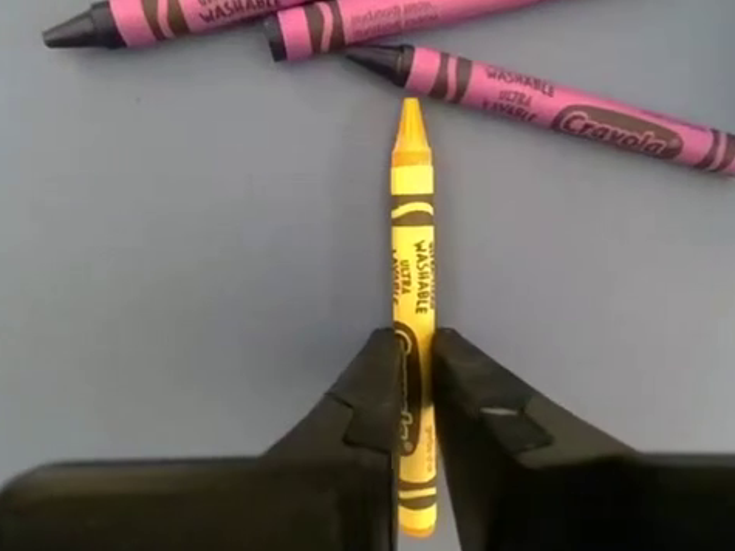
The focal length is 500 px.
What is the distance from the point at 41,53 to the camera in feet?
0.288

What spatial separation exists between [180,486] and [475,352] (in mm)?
67

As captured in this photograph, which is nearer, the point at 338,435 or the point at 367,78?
the point at 338,435

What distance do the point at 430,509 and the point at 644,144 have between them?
0.087 meters

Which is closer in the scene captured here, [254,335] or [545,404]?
[545,404]

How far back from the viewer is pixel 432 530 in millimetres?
108

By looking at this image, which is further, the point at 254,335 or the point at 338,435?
the point at 254,335

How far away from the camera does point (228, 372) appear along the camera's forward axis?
101 millimetres

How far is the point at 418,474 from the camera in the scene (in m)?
0.103

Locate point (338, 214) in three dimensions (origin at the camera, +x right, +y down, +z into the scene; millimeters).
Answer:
(-6, -12, 100)

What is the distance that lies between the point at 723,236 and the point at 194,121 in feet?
0.380

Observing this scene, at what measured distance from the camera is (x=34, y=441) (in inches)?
3.84

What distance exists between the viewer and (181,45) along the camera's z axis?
0.298ft

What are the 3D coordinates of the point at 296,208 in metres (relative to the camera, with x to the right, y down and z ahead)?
(-0.014, -0.013, 0.098)

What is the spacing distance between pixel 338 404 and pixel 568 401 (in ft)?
0.217

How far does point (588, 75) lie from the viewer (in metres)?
0.103

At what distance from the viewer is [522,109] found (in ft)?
0.317

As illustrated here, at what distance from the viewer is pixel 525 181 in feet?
0.342

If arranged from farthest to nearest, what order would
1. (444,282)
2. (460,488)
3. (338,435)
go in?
(444,282)
(460,488)
(338,435)

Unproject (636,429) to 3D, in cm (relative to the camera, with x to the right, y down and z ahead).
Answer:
(6.3, 3.6, 11.7)

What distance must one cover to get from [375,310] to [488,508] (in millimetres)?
44

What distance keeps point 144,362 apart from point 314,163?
0.169ft

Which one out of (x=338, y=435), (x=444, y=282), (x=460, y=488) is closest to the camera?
(x=338, y=435)
